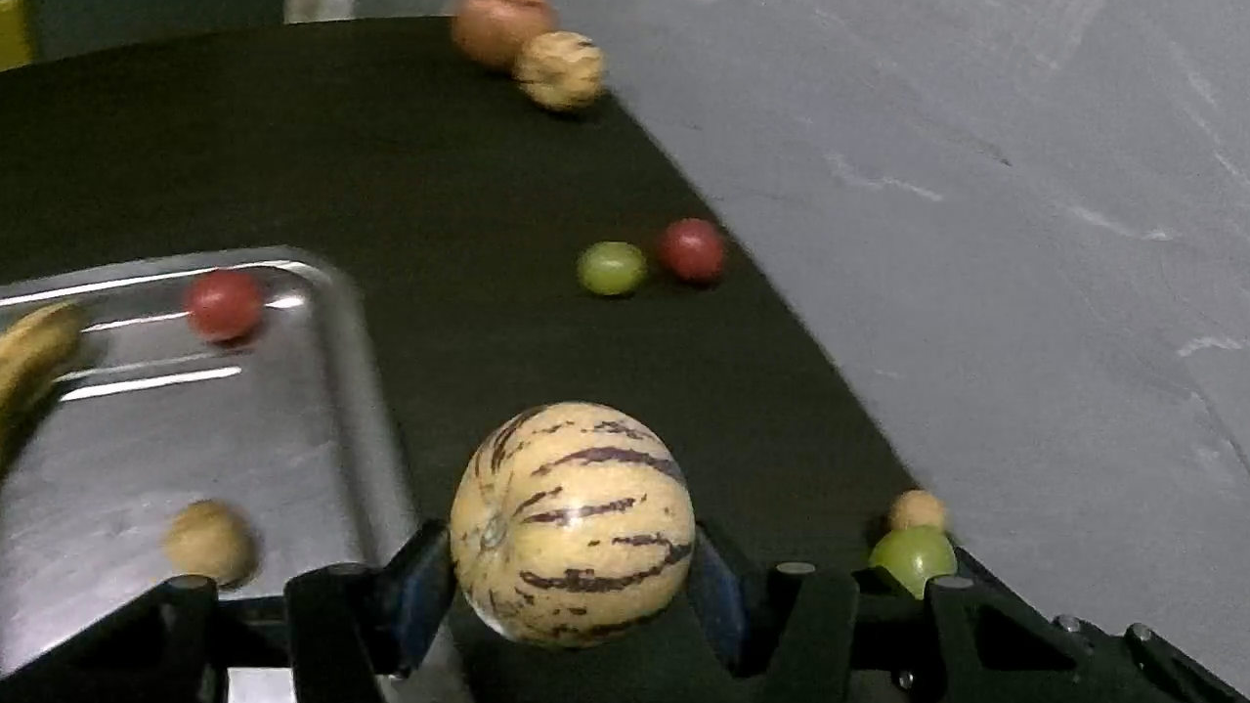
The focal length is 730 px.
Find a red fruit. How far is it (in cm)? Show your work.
Position in the image: (691, 250)
Edge pixels: (656, 252), (724, 252)
Span in pixels = 724 - 656 = 68 px
True span ≈ 3.5 cm
Distance = focal length * true span / span in pixels = 730 * 3.5 / 68 = 37.6 cm
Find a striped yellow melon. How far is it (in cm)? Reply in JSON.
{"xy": [574, 524], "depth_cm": 13.2}
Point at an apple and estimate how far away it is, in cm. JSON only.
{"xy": [502, 23], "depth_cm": 42.1}
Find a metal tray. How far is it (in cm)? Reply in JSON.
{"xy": [329, 429], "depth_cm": 26.5}
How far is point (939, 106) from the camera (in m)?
0.279
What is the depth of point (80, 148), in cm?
32.5
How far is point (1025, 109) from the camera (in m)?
0.243
